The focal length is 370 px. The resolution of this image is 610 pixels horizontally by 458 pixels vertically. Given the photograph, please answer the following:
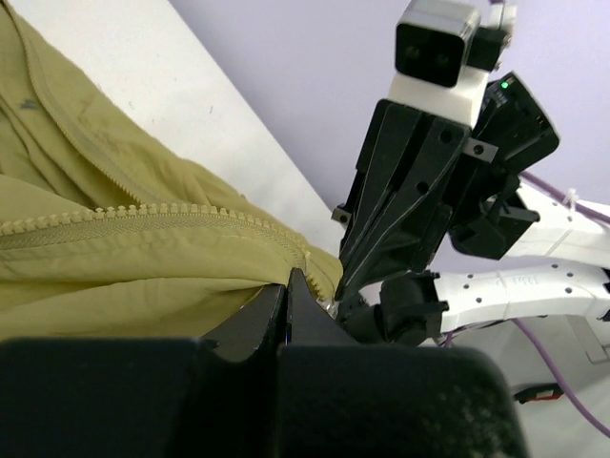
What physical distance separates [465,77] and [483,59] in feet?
0.045

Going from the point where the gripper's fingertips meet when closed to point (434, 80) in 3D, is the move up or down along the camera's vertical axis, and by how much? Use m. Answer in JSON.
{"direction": "up", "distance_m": 0.111}

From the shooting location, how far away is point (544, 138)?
279 millimetres

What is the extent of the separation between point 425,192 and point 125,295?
0.170m

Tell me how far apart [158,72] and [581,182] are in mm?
689

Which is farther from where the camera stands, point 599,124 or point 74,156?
point 599,124

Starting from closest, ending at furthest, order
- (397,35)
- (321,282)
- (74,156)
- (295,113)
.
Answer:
(321,282), (397,35), (74,156), (295,113)

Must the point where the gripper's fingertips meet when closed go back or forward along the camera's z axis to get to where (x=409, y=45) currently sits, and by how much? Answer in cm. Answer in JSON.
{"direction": "forward", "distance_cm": 7.1}

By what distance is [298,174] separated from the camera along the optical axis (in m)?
0.702

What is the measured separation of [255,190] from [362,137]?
0.812 ft

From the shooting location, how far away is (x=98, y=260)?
0.475ft

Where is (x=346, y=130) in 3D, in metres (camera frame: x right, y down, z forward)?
(0.079, -0.187, 0.689)

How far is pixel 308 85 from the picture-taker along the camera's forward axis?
0.668 metres

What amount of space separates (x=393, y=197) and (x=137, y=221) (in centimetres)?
14.5

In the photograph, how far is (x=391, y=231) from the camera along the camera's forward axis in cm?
23.0

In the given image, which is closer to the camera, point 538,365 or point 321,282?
point 321,282

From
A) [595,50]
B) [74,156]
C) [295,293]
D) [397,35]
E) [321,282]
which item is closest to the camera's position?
[295,293]

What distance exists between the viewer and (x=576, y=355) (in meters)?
0.879

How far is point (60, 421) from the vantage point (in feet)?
0.096

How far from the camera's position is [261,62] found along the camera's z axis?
66.9cm

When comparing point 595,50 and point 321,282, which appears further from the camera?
point 595,50

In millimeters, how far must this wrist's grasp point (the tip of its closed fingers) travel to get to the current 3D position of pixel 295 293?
35

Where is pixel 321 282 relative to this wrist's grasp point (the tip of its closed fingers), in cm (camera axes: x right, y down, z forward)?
(1.5, 0.7, 3.0)

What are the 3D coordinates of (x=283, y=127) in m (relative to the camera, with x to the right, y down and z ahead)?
(-0.039, -0.199, 0.716)

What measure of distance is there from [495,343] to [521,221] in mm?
723

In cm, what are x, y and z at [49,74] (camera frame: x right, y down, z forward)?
(-20.8, -12.8, 30.1)

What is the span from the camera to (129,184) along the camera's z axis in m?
0.293
